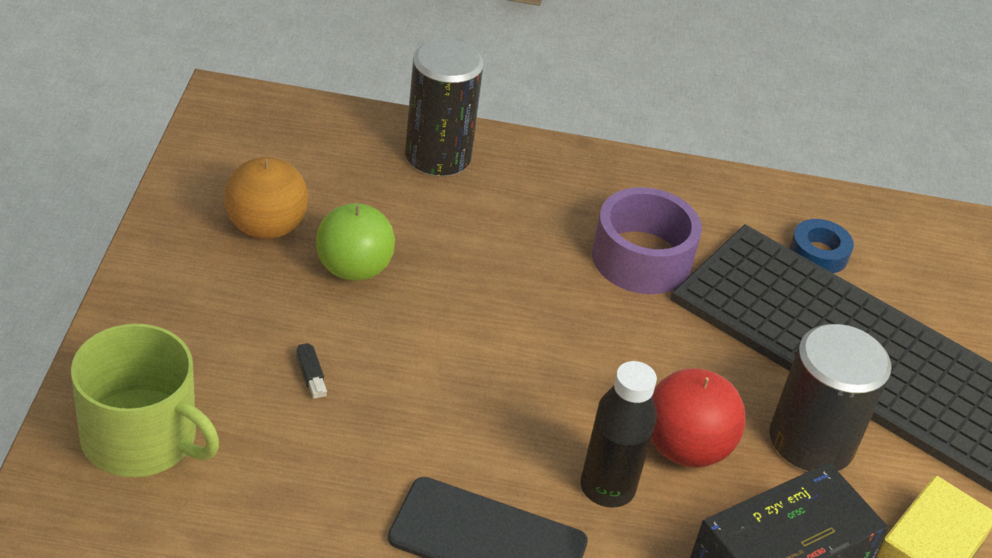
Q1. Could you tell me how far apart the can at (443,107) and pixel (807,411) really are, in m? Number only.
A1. 0.45

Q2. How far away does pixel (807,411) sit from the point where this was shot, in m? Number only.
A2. 1.20

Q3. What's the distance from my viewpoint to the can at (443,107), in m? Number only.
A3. 1.40

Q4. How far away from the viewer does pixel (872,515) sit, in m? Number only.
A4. 1.12

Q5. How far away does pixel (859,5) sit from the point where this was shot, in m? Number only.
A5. 3.15

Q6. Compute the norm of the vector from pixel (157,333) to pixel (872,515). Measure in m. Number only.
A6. 0.57

